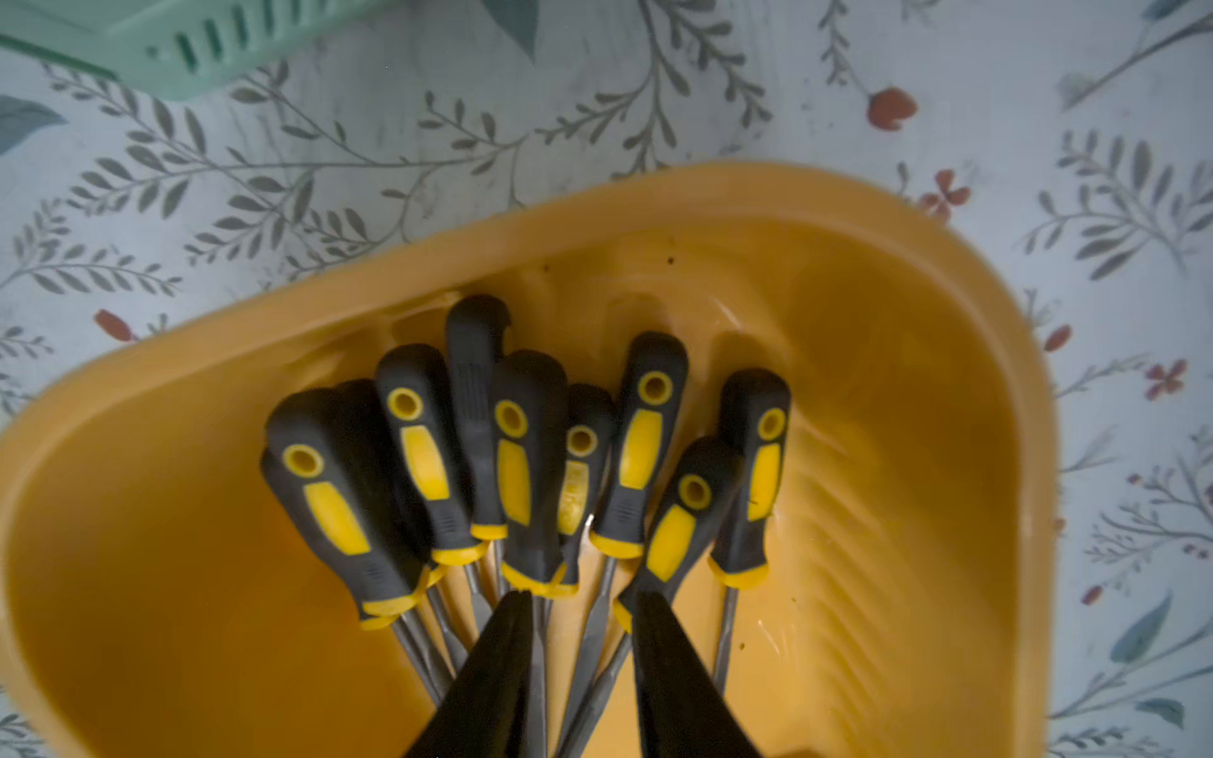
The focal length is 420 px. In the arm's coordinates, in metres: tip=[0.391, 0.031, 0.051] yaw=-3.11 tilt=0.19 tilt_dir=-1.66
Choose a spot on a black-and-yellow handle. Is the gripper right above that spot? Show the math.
Black-and-yellow handle: at (654, 374)
Where the gripper would land: (588, 532)
Offset right in the image ≈ 0.016 m
Offset up in the image ≈ 0.045 m
Image right, in the arm's axes = (cos(yaw), sin(yaw)) = (cos(-3.11), sin(-3.11)) = (-1.000, -0.032)
Image up, in the arm's axes = (-sin(yaw), cos(yaw)) = (0.032, -1.000)
Move = offset right · image right + offset up · image up = 0.016 · (-1.000, -0.032) + 0.045 · (0.032, -1.000) = (-0.015, -0.046) m
Target = tip + move = (0.391, 0.031) + (-0.015, -0.046) = (0.376, -0.015) m
Distance to move = √((-0.015)² + (-0.046)²) = 0.048 m
Lined up (within 0.02 m)? 0.048 ≥ 0.02, so no
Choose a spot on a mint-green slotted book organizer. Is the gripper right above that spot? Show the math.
Mint-green slotted book organizer: at (170, 48)
Where the gripper would land: (588, 532)
Offset right in the image ≈ -0.085 m
Offset up in the image ≈ 0.110 m
Image right, in the arm's axes = (cos(yaw), sin(yaw)) = (cos(-3.11), sin(-3.11)) = (-1.000, -0.032)
Image up, in the arm's axes = (-sin(yaw), cos(yaw)) = (0.032, -1.000)
Move = offset right · image right + offset up · image up = -0.085 · (-1.000, -0.032) + 0.110 · (0.032, -1.000) = (0.089, -0.107) m
Target = tip + move = (0.391, 0.031) + (0.089, -0.107) = (0.480, -0.076) m
Distance to move = √(0.089² + (-0.107)²) = 0.139 m
Lined up (within 0.02 m)? 0.139 ≥ 0.02, so no
